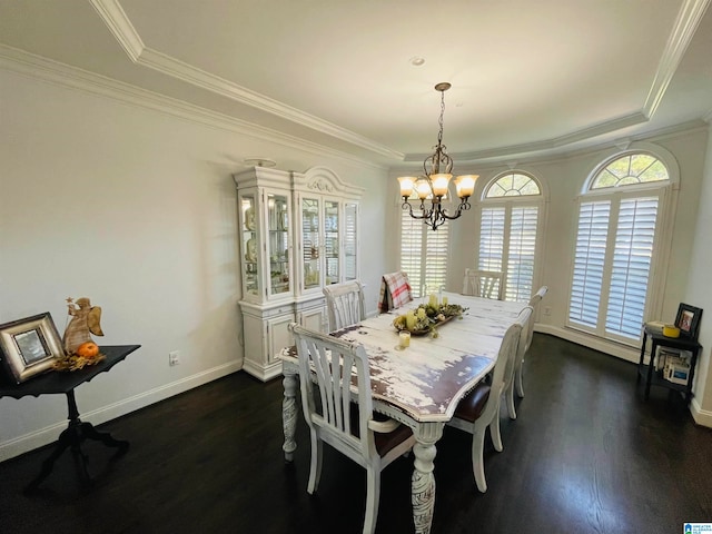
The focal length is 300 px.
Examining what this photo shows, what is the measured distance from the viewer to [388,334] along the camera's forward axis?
90.0 inches

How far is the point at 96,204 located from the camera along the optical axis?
225 cm

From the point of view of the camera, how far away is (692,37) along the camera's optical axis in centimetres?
166

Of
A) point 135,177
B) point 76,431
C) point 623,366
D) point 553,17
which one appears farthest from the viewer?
point 623,366

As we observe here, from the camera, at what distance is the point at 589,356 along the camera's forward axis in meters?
3.72

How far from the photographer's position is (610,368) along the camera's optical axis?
340 cm

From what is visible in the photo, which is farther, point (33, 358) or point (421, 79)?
point (421, 79)

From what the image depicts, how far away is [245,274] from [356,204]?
1700mm

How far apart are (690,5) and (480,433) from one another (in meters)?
2.52

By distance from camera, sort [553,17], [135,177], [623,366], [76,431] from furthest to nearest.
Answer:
1. [623,366]
2. [135,177]
3. [76,431]
4. [553,17]

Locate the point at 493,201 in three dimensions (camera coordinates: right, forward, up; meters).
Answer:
(2.15, 4.69, 1.02)

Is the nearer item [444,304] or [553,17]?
[553,17]

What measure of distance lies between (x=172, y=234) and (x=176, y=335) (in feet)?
3.05

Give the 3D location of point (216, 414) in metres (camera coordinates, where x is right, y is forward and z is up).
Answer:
(-1.19, 2.55, -1.25)

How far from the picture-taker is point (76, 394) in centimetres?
228

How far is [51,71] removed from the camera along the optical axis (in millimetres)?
1994

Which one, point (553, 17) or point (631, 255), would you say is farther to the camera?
point (631, 255)

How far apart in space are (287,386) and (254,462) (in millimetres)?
608

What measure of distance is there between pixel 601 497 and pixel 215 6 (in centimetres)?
354

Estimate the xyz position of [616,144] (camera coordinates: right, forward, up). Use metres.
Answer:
(3.11, 3.57, 1.47)

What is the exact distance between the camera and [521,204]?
4469mm

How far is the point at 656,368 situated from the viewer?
9.57 ft

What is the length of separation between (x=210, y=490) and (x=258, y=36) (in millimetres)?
2803
